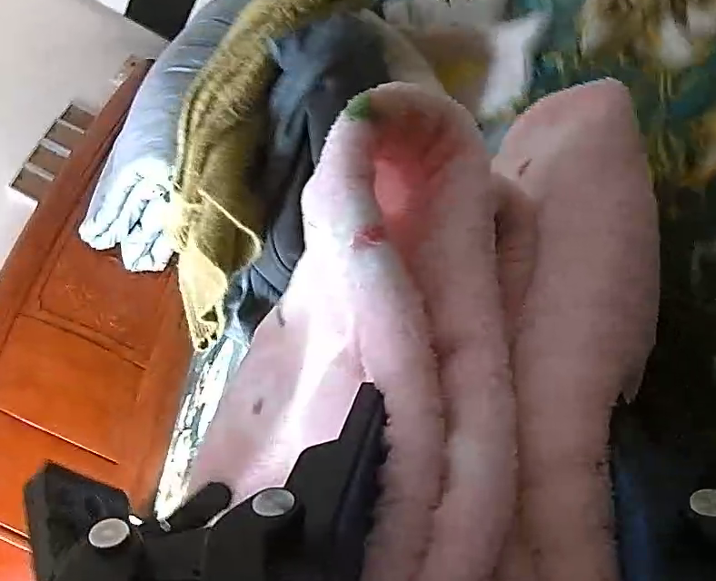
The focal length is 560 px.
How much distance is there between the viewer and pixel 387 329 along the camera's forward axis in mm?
112

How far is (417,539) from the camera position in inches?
3.54

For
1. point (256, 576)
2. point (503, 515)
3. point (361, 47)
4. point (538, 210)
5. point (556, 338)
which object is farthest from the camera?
point (361, 47)

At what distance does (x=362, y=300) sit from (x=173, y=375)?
4.415ft

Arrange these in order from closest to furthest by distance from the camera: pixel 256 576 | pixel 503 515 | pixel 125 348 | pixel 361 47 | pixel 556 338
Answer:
1. pixel 256 576
2. pixel 503 515
3. pixel 556 338
4. pixel 361 47
5. pixel 125 348

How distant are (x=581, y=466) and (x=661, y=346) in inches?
3.63

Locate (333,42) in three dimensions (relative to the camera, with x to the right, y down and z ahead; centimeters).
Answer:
(-2.3, -17.6, 37.5)

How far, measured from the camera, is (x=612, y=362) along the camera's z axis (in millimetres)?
108

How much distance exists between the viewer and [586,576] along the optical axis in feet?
0.274

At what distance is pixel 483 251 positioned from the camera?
4.82 inches

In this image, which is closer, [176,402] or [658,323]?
[658,323]

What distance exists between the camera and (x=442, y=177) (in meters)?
0.131

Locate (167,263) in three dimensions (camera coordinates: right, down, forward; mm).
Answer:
(-526, -66, 1474)

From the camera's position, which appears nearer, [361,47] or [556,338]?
[556,338]

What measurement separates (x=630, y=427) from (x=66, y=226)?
1.572m

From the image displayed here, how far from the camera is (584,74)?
282 millimetres

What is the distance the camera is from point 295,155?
37.8 centimetres

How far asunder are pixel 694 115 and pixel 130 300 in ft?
4.619

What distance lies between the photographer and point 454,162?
13.1cm

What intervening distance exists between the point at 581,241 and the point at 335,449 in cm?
7.8

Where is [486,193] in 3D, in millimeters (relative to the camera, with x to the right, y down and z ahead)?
(30, -23, 129)

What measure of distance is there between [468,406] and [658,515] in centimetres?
4.2

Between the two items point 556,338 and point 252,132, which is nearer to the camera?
point 556,338
